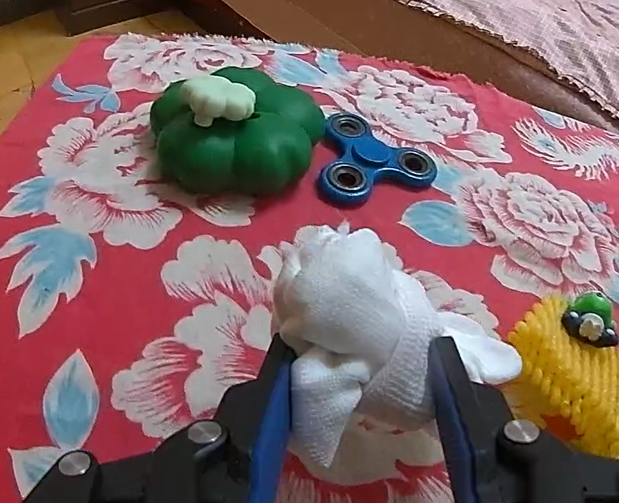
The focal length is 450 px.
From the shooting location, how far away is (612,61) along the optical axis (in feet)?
2.120

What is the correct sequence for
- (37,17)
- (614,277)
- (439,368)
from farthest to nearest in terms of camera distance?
(37,17), (614,277), (439,368)

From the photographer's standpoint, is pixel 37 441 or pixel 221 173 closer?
pixel 37 441

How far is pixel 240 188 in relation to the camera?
0.712 feet

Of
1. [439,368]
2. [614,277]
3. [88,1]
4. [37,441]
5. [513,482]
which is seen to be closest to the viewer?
[513,482]

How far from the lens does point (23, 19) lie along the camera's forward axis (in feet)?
4.446

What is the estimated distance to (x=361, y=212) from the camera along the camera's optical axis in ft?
0.750

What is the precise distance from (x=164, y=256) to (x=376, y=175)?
0.395 ft

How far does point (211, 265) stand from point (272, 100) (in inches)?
3.78

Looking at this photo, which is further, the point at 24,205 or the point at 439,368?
the point at 24,205

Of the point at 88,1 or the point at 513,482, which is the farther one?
the point at 88,1

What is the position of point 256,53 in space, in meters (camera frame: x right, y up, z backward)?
(-0.043, 0.149, -0.316)

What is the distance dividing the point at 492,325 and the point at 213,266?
0.426 feet

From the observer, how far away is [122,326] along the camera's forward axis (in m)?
0.169

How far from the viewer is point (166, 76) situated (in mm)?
281

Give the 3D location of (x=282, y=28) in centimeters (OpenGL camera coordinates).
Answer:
(-8.4, 57.8, -107.5)

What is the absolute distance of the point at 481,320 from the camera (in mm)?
197

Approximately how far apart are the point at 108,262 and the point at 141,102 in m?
0.123

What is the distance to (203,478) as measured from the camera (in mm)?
71

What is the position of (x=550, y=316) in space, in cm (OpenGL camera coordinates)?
(10.4, -2.9, -17.5)

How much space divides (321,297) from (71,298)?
0.405 ft

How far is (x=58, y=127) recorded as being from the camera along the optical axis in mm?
234

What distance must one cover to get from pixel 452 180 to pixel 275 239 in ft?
0.388
